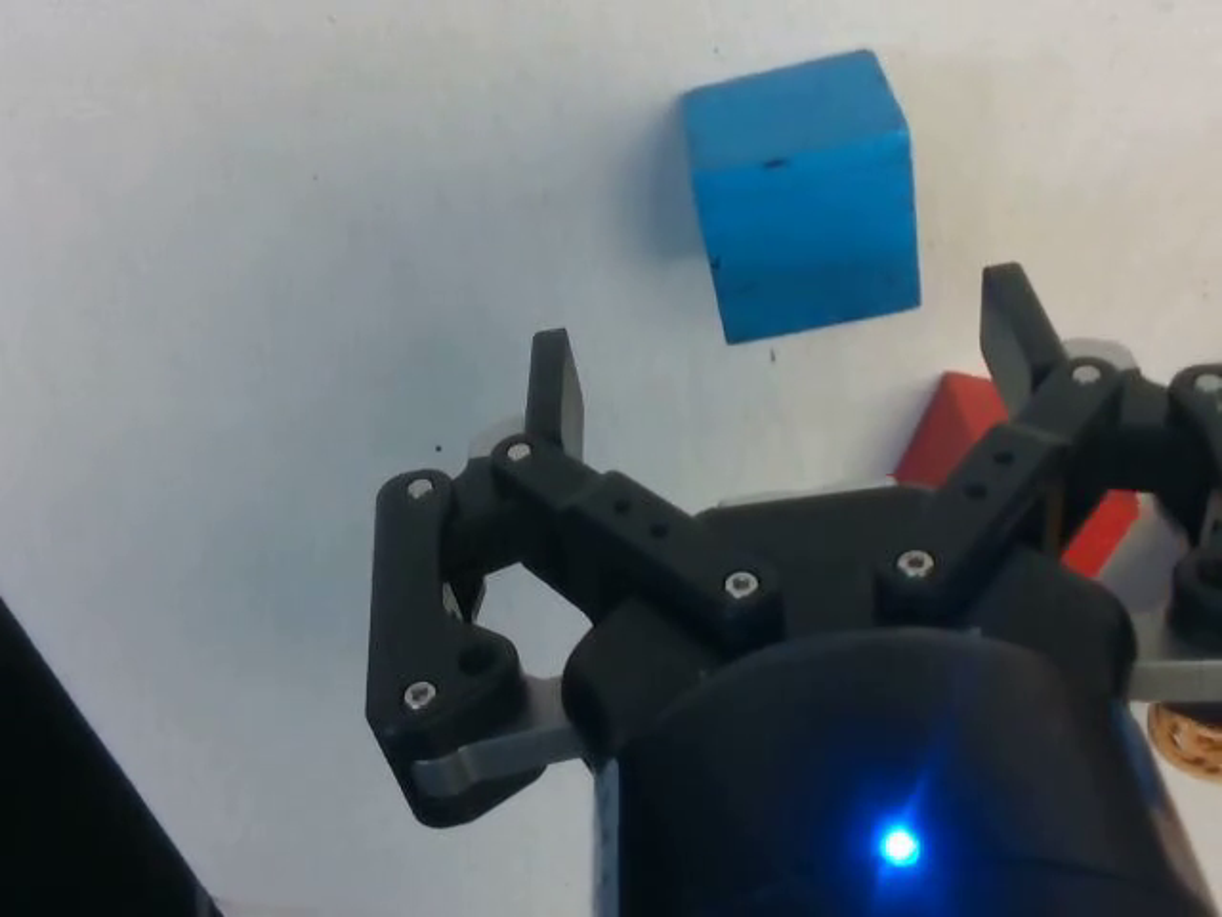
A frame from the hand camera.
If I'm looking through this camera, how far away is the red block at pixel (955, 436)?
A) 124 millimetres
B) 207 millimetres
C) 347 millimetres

C

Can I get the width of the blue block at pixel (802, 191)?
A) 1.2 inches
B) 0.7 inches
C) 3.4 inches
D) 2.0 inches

D

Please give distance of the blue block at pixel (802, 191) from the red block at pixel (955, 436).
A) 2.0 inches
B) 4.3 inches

B

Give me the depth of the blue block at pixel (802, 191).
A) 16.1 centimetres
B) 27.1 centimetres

B

